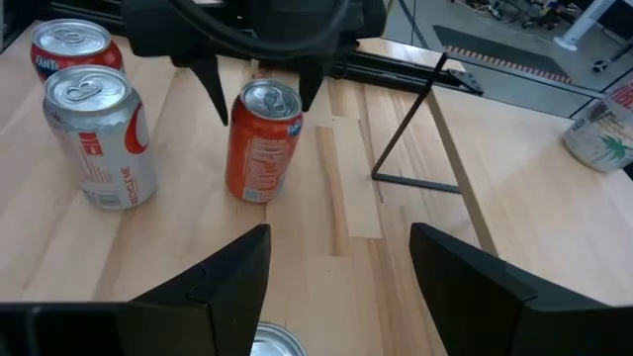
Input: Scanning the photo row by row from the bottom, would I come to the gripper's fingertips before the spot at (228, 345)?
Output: No.
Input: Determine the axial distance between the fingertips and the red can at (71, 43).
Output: The approach depth from the fingertips to the red can at (71, 43) is about 0.185 metres.
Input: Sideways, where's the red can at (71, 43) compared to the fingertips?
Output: The left/right gap between the gripper fingers and the red can at (71, 43) measures 0.208 metres left.
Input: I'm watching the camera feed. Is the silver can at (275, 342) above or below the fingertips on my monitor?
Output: In the image, the silver can at (275, 342) is below the fingertips.
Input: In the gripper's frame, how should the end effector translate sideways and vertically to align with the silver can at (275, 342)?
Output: The in-plane displacement from the gripper axis to the silver can at (275, 342) amounts to 0.031 metres left and 0.079 metres down.
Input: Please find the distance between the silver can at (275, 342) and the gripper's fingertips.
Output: The distance separating the silver can at (275, 342) from the fingertips is 0.090 metres.
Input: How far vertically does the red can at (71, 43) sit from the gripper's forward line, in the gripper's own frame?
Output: In the end effector frame, the vertical misalignment between the approach axis and the red can at (71, 43) is 0.069 metres up.
